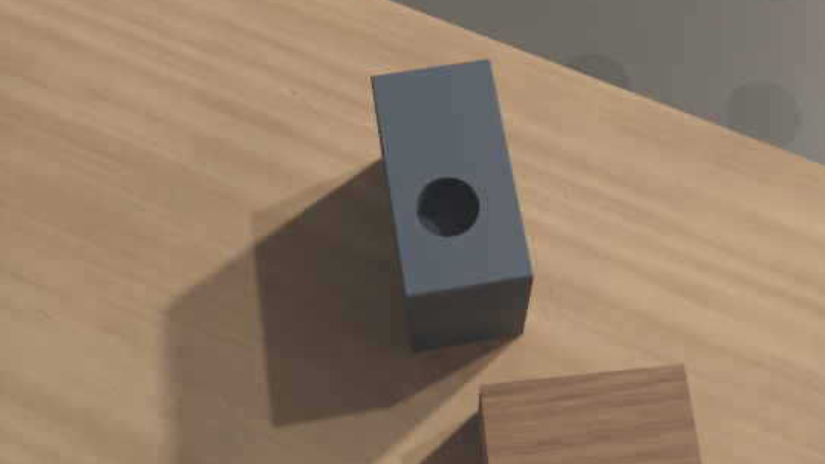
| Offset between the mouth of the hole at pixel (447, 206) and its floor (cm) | 1.4 |
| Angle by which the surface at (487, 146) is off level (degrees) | 0 |
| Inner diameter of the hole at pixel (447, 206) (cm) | 1.6 |
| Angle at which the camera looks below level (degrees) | 70 |
